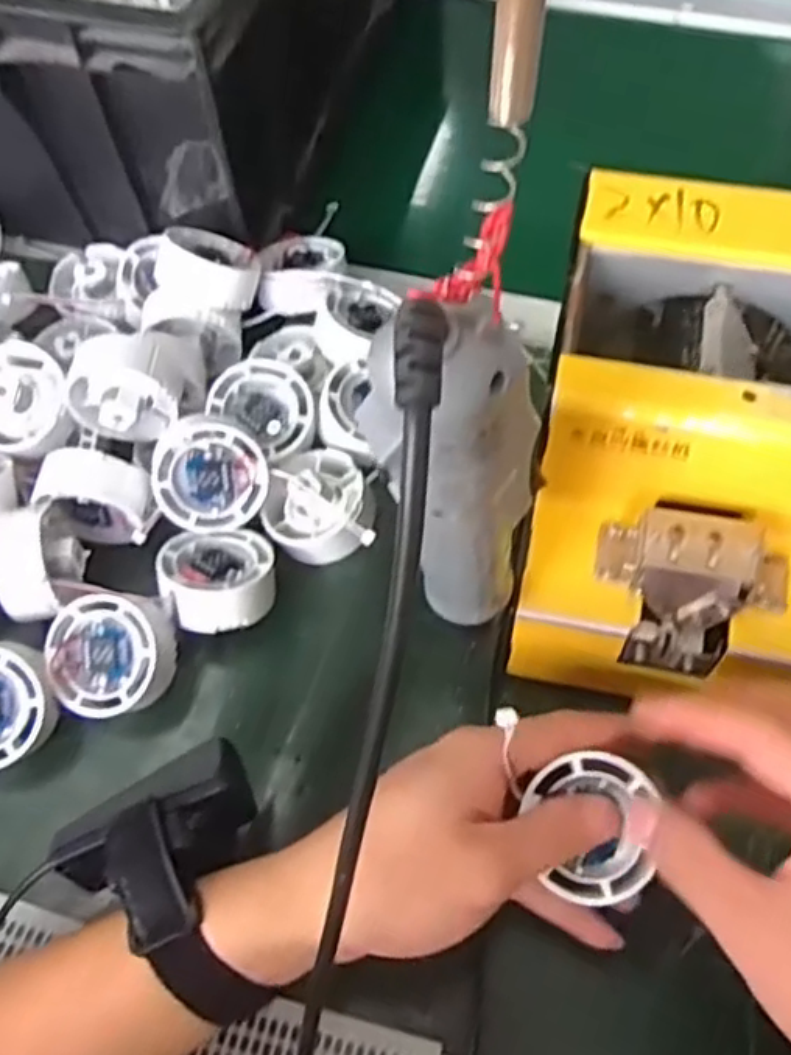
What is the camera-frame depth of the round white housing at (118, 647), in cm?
41.7
